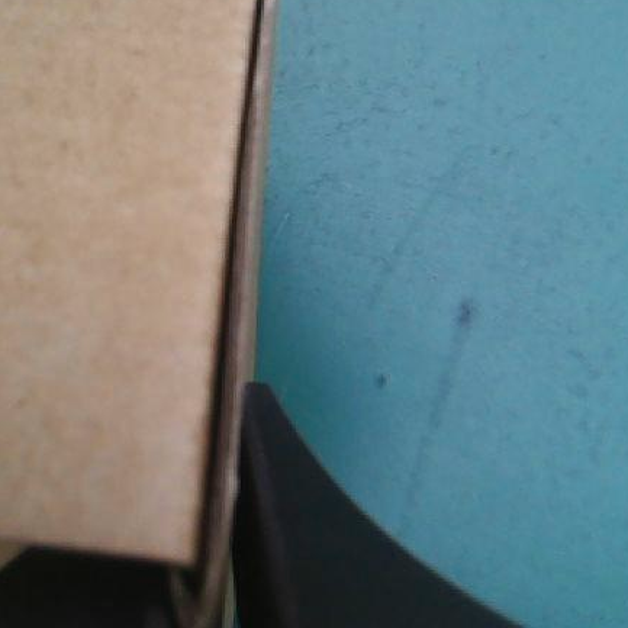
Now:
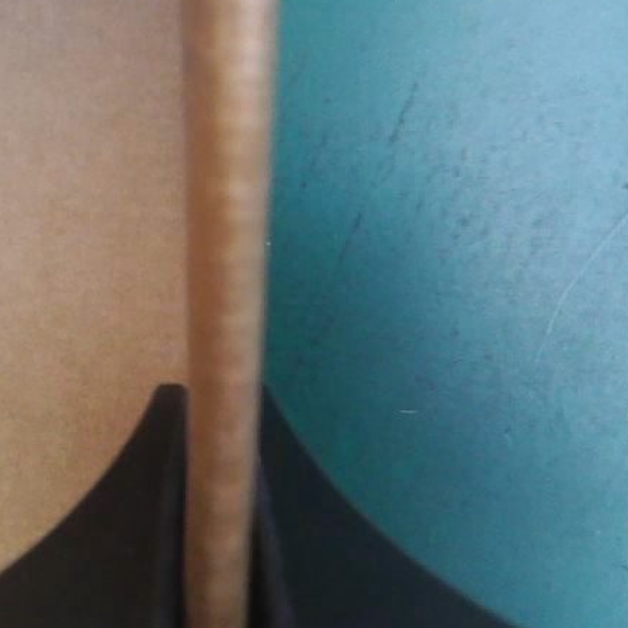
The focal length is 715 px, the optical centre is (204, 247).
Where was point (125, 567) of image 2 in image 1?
on the gripper
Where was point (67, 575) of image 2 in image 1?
on the gripper
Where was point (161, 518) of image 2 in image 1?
on the gripper
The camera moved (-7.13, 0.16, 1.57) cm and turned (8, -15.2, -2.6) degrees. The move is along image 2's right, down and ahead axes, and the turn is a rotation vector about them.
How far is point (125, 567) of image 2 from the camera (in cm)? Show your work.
Match in image 1: it moves with the camera, so can't triangulate
Estimated depth ≈ 6.9 cm
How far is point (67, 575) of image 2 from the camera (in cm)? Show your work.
Match in image 1: it moves with the camera, so can't triangulate
Estimated depth ≈ 6.7 cm
